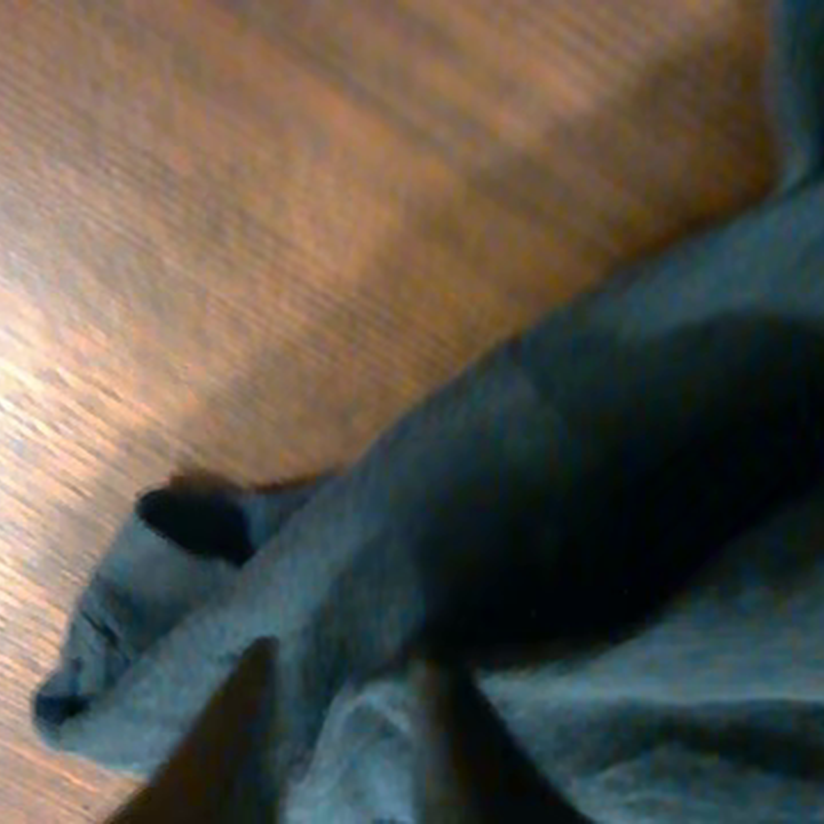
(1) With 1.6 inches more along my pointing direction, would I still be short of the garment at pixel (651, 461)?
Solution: no
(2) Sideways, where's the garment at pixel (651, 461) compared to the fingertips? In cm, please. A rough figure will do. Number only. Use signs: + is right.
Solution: 4
